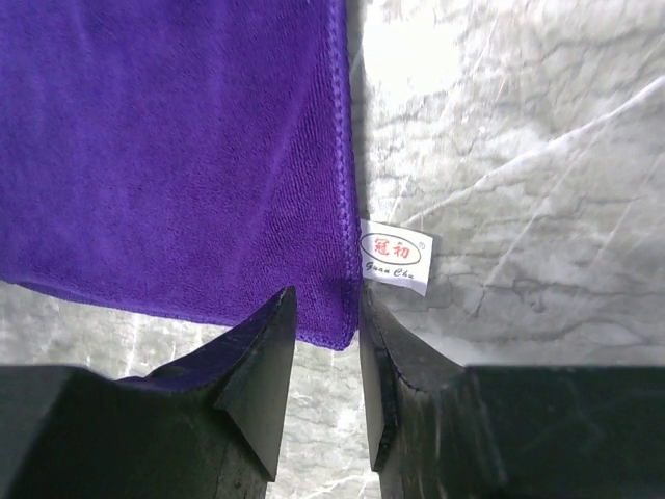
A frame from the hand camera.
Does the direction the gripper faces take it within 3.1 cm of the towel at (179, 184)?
No.

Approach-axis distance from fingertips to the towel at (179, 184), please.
55 mm.

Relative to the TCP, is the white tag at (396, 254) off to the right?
Yes.

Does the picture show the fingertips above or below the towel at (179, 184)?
Below.

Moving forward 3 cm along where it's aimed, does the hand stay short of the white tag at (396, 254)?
No.

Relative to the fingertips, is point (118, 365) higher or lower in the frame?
Lower.

